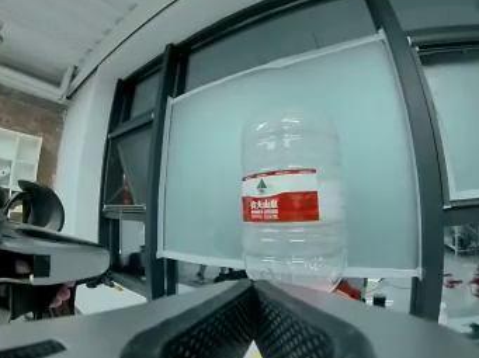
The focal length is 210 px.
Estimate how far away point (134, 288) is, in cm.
148.0
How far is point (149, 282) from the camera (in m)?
1.32
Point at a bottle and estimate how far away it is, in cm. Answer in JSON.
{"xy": [294, 214], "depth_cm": 37.8}
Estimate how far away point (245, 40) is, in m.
1.43
